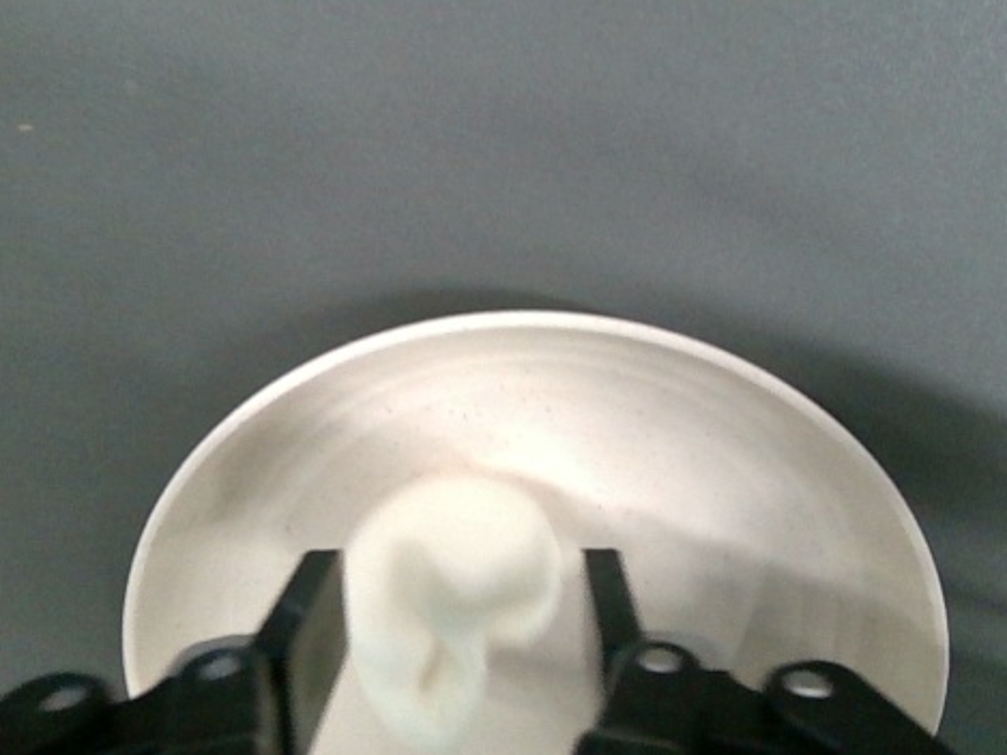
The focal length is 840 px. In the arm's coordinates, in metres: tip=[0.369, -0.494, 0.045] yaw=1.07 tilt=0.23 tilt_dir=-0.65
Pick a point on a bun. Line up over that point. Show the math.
Bun: pixel (449, 608)
Going straight down, the gripper lands at: (480, 506)
Offset right in the picture ≈ -0.009 m
Offset up in the picture ≈ -0.028 m
Picture right, in the arm's axes = (cos(yaw), sin(yaw)) = (cos(1.07), sin(1.07)) = (0.480, 0.877)
Picture up, in the arm's axes = (-sin(yaw), cos(yaw)) = (-0.877, 0.480)
Move = offset right * picture right + offset up * picture up = -0.009 * (0.480, 0.877) + (-0.028) * (-0.877, 0.480) = (0.020, -0.021) m
New position = tip + move = (0.369, -0.494) + (0.020, -0.021) = (0.389, -0.515) m
Length of the move = sqrt(0.020^2 + (-0.021)^2) = 0.029 m
Lined up before the move (within 0.02 m)? 0.029 >= 0.02, so no
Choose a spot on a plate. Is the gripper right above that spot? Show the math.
Plate: pixel (681, 436)
Going straight down, the gripper lands at: (480, 506)
Offset right in the picture ≈ 0.050 m
Offset up in the picture ≈ 0.019 m
Picture right, in the arm's axes = (cos(yaw), sin(yaw)) = (cos(1.07), sin(1.07)) = (0.480, 0.877)
Picture up, in the arm's axes = (-sin(yaw), cos(yaw)) = (-0.877, 0.480)
Move = offset right * picture right + offset up * picture up = 0.050 * (0.480, 0.877) + 0.019 * (-0.877, 0.480) = (0.007, 0.053) m
New position = tip + move = (0.369, -0.494) + (0.007, 0.053) = (0.376, -0.441) m
Length of the move = sqrt(0.007^2 + 0.053^2) = 0.053 m
Lined up (within 0.02 m)? 0.053 >= 0.02, so no
